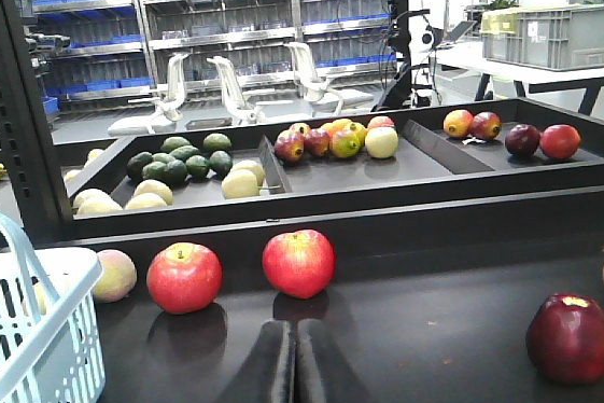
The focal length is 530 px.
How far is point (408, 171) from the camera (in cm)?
124.1
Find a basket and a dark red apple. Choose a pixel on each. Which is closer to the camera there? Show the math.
Basket: at (26, 366), depth ≈ 38.4 cm
Dark red apple: at (571, 341), depth ≈ 48.7 cm
Depths: 38.4 < 48.7
Closer to the camera: basket
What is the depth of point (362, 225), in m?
0.821
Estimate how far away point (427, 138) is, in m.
1.400
